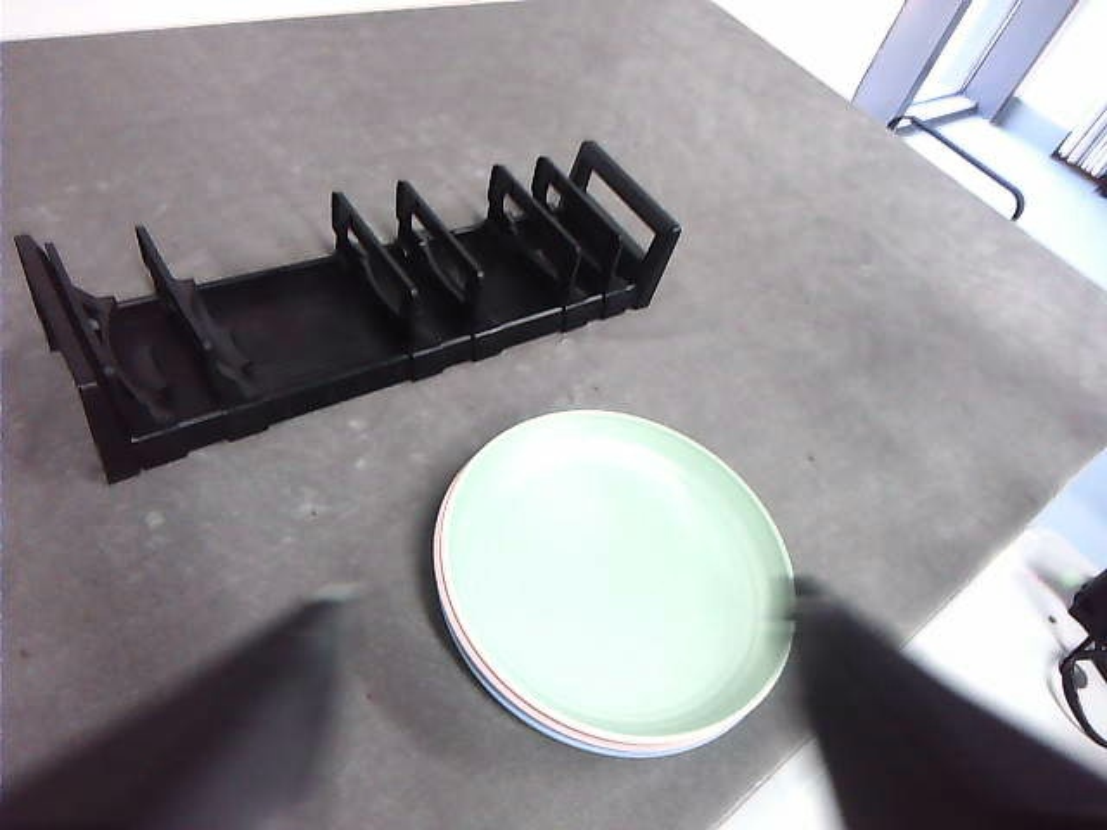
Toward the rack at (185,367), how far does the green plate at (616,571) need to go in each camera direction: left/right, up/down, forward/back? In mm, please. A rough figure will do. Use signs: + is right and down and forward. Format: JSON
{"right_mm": -261, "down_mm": -122, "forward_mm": 14}
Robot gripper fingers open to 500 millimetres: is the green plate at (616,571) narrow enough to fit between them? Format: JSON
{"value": true}
